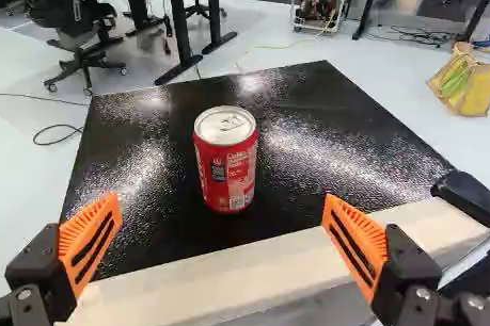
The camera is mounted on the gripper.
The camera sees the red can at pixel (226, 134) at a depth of 0.21 m.
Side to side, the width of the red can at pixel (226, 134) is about 0.05 m.
